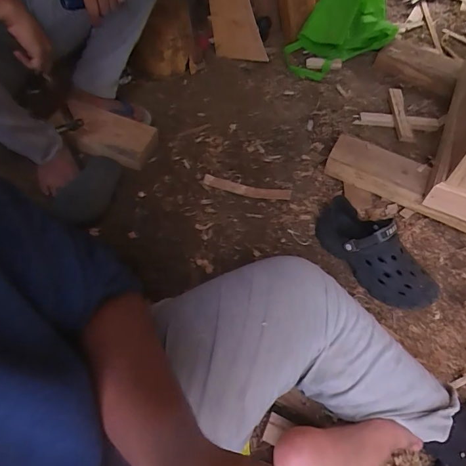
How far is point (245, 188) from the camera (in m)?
0.939
